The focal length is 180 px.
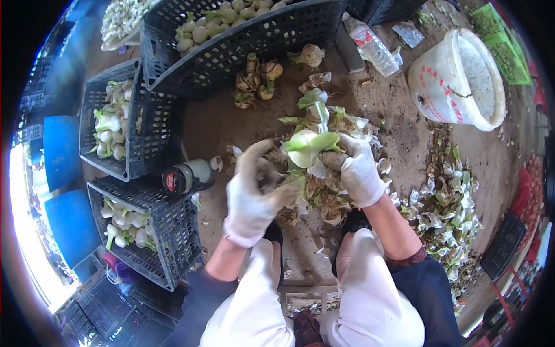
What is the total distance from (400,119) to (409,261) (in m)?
0.396

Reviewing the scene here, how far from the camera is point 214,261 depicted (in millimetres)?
267

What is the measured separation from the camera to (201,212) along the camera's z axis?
564 mm

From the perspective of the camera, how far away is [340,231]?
52.2cm

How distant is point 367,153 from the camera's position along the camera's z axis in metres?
0.228

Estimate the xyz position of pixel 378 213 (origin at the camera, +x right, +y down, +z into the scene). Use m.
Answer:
(0.144, 0.056, 0.245)

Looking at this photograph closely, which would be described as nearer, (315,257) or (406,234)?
(406,234)

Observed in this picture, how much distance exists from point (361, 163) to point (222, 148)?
15.94 inches

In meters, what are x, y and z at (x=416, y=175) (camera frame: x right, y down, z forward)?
(0.421, -0.006, 0.464)

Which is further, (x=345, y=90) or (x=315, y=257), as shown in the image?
(x=315, y=257)

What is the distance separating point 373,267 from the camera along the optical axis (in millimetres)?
252

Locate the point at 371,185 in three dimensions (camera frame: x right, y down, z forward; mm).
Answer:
(119, 12, 228)

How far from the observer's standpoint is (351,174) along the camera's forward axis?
226 mm

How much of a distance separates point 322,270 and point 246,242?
0.450m

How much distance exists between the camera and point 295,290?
0.584 metres

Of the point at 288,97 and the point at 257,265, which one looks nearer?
the point at 257,265

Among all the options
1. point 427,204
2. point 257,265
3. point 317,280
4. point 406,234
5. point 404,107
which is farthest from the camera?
point 317,280

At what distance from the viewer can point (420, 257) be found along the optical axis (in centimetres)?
22.5

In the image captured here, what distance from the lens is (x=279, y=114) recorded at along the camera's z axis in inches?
18.11

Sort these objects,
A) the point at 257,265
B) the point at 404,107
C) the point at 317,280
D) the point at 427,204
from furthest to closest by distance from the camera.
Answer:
the point at 317,280, the point at 427,204, the point at 404,107, the point at 257,265

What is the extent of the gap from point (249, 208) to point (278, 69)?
1.135 feet

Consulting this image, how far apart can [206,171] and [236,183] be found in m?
0.290

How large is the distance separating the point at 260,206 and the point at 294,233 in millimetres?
354
